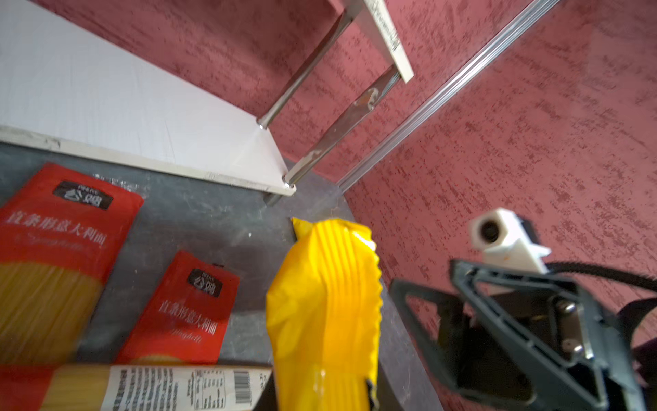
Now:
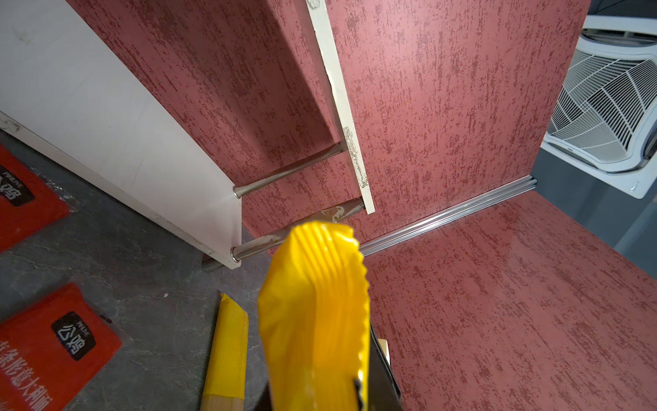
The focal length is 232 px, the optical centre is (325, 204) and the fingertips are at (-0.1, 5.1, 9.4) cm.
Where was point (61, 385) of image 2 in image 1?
[217, 314]
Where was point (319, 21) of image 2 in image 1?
out of view
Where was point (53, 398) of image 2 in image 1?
[217, 322]
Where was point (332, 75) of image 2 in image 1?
out of view
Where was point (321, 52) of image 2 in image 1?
out of view
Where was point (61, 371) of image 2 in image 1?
[212, 306]
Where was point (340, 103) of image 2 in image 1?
out of view
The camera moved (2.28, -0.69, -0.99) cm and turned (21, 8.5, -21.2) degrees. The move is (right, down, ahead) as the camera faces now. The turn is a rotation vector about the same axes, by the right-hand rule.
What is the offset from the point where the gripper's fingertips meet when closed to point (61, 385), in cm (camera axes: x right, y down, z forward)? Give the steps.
Match in image 1: (217, 314)
Lens distortion: small
Without the rotation = (217, 314) rotated by (-21, -8.5, 21.2) degrees = (67, 386)
Disparity in x = 67 − 61 = 6 px, too small to triangulate
Depth ≈ 20.0 cm
Right of the camera ≈ -22.9 cm
Down from the camera ≈ 14.7 cm
Offset = (right, down, depth) − fingertips = (-22.9, 14.7, 20.0) − (-0.1, 5.1, 9.4) = (-22.8, 9.6, 10.6) cm
Between the fingers? no
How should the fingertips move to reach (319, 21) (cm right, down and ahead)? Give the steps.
Match in image 1: out of view, so can't triangulate
Depth ≈ 19.7 cm
Right of the camera ≈ -0.6 cm
Down from the camera ≈ -14.6 cm
Offset = (right, down, depth) − fingertips = (-0.6, -14.6, 19.7) − (-0.1, 5.1, 9.4) = (-0.5, -19.7, 10.3) cm
Between the fingers? no
